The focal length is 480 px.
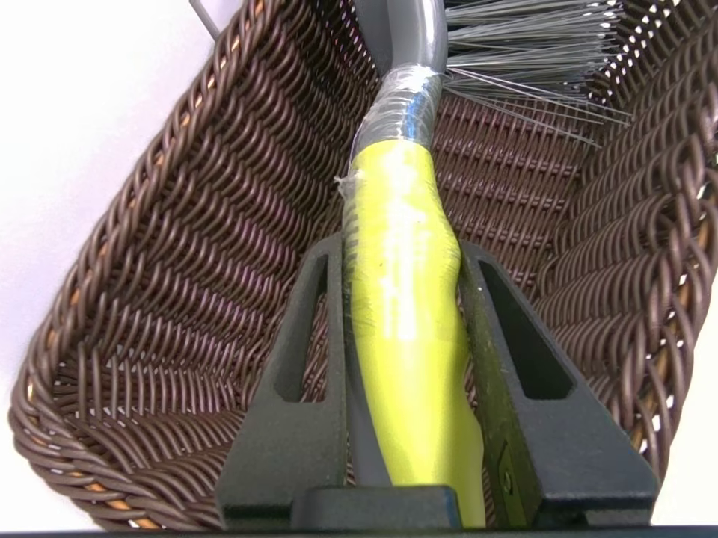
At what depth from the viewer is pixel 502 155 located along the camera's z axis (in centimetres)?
26.2

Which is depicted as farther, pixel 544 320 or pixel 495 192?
pixel 495 192

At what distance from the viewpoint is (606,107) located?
24.5cm

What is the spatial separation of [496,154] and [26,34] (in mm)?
211

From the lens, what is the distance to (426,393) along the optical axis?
10.0 centimetres

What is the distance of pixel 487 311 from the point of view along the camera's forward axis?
3.80 inches

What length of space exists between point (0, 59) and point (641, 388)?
0.210 metres

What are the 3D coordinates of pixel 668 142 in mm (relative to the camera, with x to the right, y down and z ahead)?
(110, -45, 169)

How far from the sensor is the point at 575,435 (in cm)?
7.1

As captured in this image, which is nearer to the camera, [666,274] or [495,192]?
[666,274]

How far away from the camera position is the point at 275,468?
6.9 cm

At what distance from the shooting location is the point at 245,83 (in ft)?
0.695

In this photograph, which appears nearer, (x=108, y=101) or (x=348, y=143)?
(x=108, y=101)

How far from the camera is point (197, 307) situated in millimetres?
225

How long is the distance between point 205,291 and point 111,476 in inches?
3.64

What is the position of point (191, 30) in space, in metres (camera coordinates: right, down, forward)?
(-0.069, -0.099, 0.200)

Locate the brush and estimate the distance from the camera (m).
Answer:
[402, 285], 0.107 m

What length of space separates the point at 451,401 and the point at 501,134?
0.203 m
